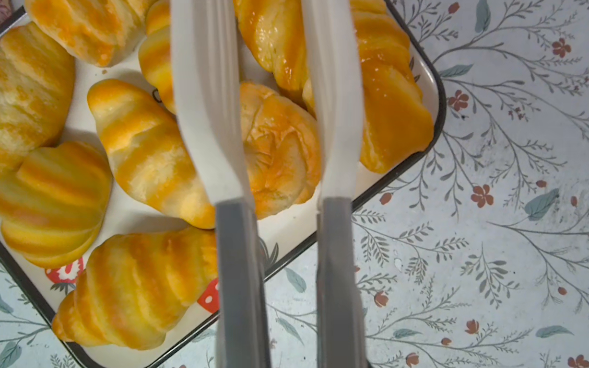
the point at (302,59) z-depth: 228 millimeters
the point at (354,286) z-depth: 66 millimeters
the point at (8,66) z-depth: 225 millimeters
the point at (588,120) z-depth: 260 millimeters
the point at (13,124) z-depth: 227 millimeters
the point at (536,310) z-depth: 267 millimeters
